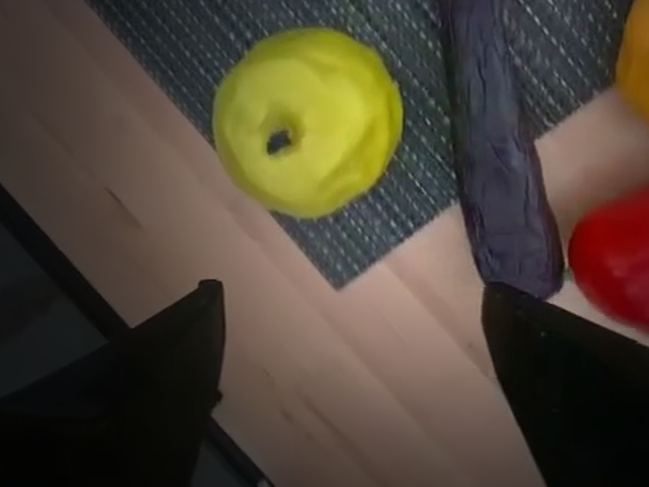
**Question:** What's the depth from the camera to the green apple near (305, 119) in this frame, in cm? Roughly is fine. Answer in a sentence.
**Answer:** The green apple near (305, 119) has a depth from the camera of 17 centimetres.

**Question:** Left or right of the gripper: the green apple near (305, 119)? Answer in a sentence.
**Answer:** Relative to the end effector, the green apple near (305, 119) falls on the left.

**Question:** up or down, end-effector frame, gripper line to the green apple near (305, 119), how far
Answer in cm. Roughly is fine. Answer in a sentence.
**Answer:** In the wrist camera image, the vertical offset of the green apple near (305, 119) from the gripper's pointing line is 3 centimetres up.

